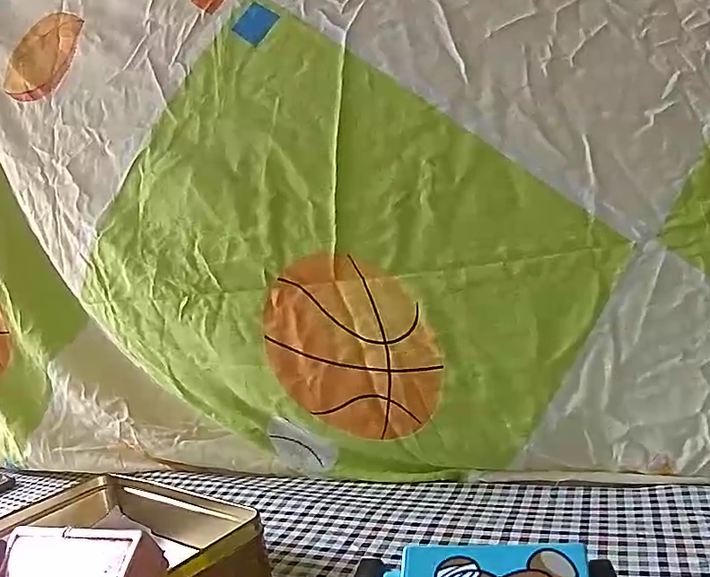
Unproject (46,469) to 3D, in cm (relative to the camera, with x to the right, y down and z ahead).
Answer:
(-38.7, 18.5, 57.3)

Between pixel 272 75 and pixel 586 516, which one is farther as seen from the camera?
pixel 272 75

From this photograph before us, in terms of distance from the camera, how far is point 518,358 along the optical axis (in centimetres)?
41.3

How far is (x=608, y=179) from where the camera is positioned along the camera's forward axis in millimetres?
391

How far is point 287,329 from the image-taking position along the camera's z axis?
18.38 inches

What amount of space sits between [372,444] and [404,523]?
86 mm

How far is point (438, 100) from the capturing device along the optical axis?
1.404ft

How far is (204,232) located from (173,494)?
22.8 centimetres

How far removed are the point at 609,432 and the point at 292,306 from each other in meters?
0.283

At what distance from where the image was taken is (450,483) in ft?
1.501

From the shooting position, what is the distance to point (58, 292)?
0.572m

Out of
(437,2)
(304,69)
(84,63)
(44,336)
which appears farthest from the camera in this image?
(44,336)

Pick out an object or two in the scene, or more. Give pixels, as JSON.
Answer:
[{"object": "tin", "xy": [214, 532]}]

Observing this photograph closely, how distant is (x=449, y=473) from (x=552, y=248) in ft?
0.689

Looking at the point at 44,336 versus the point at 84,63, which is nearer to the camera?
the point at 84,63

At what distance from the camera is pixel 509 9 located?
412 millimetres

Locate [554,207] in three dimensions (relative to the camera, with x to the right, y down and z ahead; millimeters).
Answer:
(148, -67, 403)

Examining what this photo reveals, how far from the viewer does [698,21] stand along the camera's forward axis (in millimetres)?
366
